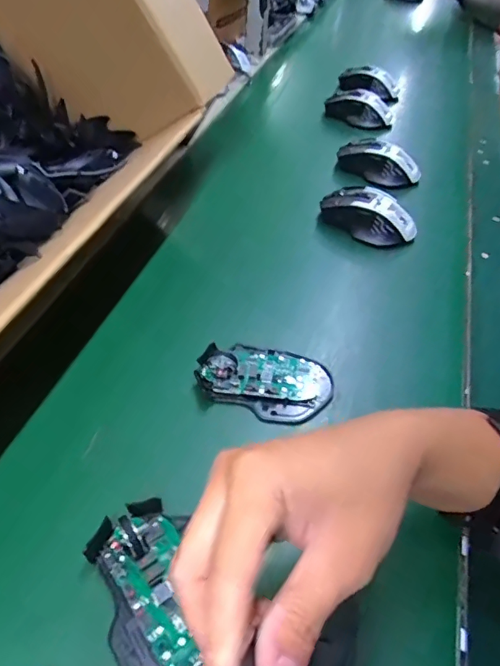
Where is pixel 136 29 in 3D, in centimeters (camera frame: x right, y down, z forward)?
(-12.5, -33.4, 51.9)

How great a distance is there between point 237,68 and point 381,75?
0.263 m

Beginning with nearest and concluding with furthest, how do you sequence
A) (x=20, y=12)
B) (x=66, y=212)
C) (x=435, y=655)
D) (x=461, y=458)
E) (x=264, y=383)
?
(x=461, y=458)
(x=435, y=655)
(x=264, y=383)
(x=66, y=212)
(x=20, y=12)

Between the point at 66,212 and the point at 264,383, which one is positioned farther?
the point at 66,212

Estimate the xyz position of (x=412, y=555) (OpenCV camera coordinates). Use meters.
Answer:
(0.118, 0.162, 0.343)

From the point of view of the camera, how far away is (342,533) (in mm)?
198

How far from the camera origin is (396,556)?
34.5 centimetres

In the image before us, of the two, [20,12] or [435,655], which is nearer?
[435,655]

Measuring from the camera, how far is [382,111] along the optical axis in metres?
0.762

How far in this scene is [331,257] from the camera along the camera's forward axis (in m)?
0.569

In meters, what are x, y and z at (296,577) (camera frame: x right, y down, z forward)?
(0.019, 0.102, 0.195)

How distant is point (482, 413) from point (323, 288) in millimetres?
320

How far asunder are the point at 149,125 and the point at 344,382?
42.2 cm

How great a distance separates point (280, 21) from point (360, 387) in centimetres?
100.7

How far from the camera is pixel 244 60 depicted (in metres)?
0.891

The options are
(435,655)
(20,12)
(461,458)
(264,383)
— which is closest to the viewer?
(461,458)

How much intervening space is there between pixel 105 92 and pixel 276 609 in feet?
2.021

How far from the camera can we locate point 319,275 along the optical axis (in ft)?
1.907

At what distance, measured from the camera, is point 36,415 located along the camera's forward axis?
43.1 centimetres

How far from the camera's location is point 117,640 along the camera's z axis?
0.933 feet

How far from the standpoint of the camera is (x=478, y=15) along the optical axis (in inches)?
45.12

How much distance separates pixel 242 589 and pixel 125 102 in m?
0.595

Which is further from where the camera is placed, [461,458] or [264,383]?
[264,383]
